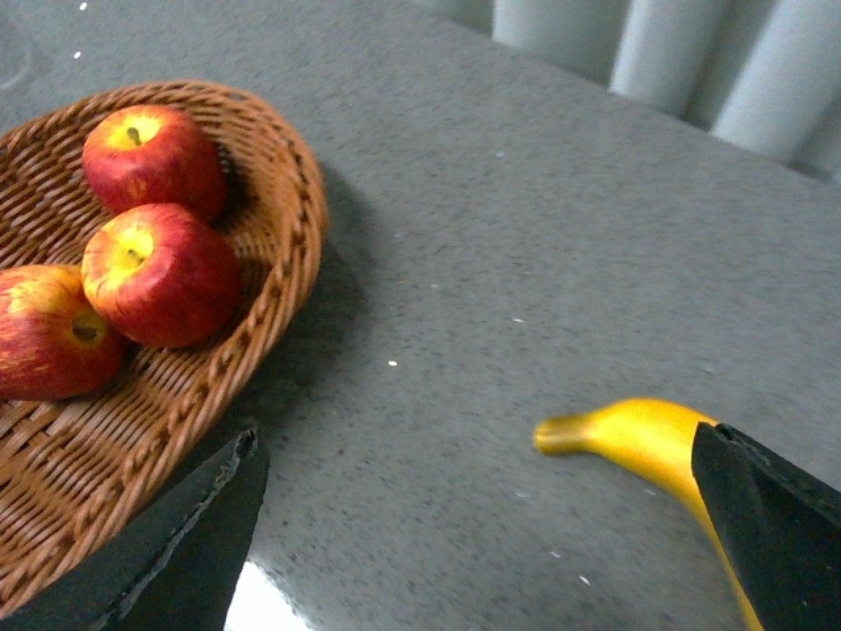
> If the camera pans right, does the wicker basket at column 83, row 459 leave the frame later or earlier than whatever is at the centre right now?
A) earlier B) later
A
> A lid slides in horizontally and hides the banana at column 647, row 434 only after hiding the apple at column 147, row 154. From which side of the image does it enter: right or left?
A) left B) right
A
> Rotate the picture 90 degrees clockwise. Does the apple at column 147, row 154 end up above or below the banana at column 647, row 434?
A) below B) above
B
